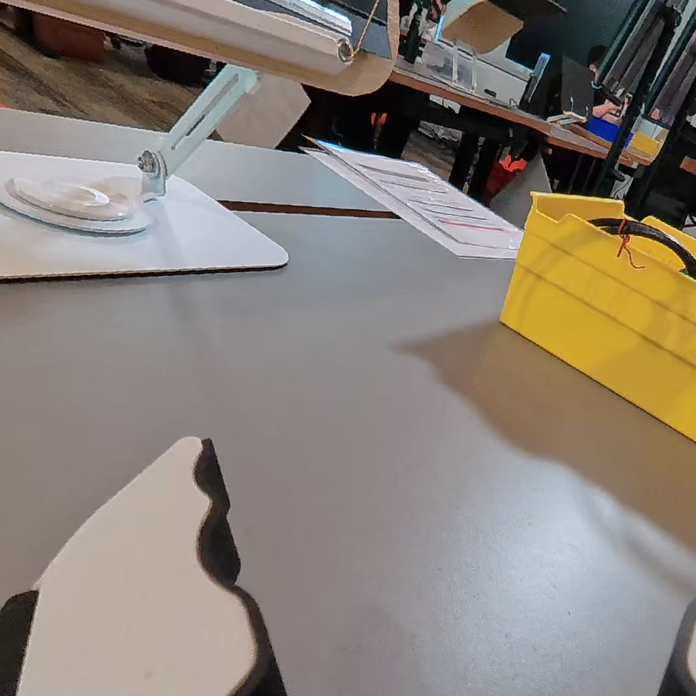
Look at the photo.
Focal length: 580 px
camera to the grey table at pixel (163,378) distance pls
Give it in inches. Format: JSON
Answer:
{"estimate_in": 11.9}
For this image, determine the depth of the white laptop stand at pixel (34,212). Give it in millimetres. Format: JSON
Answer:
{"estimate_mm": 405}
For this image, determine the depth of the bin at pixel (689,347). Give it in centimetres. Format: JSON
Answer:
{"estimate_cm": 37.8}
